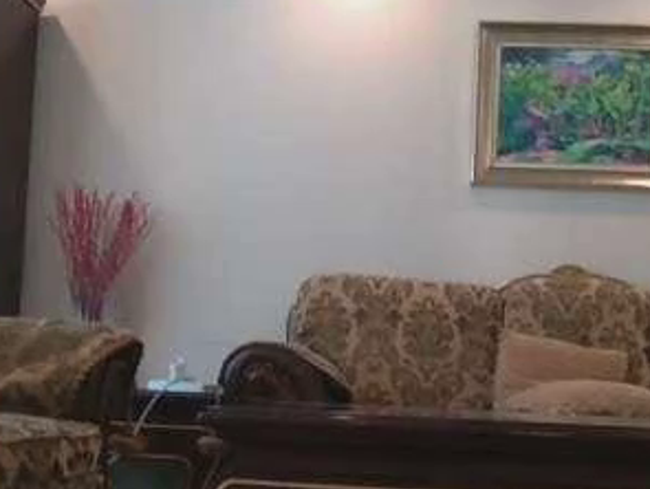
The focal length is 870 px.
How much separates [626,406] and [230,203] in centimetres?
178.3

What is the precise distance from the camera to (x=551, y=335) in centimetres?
303.3

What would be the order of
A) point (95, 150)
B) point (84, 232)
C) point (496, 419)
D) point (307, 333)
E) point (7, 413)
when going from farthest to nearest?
point (95, 150) > point (84, 232) > point (307, 333) > point (7, 413) > point (496, 419)

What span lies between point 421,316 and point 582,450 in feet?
6.245

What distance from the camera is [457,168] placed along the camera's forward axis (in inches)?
136.96

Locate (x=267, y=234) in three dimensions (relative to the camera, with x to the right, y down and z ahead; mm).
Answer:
(-229, -33, 3496)

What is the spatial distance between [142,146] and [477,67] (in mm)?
1384

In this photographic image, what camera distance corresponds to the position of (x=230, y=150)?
3570mm

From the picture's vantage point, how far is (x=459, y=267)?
3406 millimetres

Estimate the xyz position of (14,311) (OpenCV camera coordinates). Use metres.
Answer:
(-1.213, 0.266, 3.382)

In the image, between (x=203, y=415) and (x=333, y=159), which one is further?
(x=333, y=159)

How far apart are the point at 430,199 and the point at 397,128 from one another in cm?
31.4

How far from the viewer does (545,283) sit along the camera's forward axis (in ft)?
10.380

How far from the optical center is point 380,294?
3132 millimetres

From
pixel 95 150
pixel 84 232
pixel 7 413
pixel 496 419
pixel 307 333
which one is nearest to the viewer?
pixel 496 419

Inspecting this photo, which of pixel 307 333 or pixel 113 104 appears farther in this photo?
pixel 113 104

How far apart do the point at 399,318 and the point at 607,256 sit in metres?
0.900

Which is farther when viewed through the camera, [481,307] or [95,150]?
[95,150]

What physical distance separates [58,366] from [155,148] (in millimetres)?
1827

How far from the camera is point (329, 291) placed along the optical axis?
3.145m

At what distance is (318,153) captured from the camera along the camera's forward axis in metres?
3.538

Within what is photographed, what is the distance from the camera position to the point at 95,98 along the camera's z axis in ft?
12.005

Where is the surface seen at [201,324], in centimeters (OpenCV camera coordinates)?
(-49.2, 32.5, 345.2)
